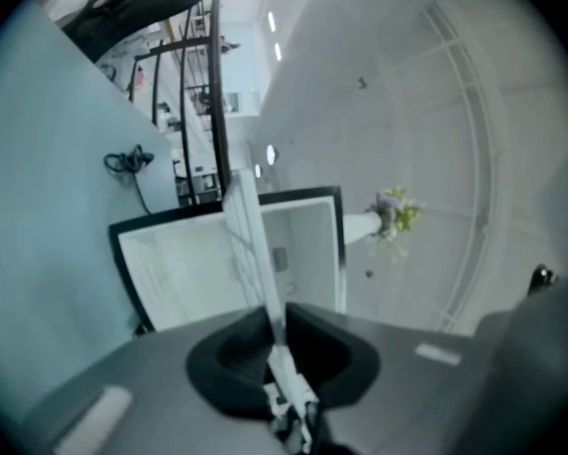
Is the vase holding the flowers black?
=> No, the vase is white.
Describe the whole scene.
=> A gripper with dark jaws reaches over a grey surface, with a thin white piece standing up from between its jaws. Beyond it is an open white compartment with a dark rim, and a white vase of flowers stands to its right. The background shows a pale blue-green surface with a coiled black cable, a dark metal frame and a bright room with ceiling lights.
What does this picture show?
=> A wide-angle view past a dark gripper shows a white, dark-rimmed compartment, a vase of flowers and a bright indoor room.
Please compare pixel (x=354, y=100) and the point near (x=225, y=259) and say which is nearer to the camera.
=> the point near (x=225, y=259)
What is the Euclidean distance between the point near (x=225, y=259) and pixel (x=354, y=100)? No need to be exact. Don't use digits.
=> two thousand nine hundred nine millimetres
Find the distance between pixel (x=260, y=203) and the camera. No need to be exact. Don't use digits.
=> two hundred forty-nine millimetres
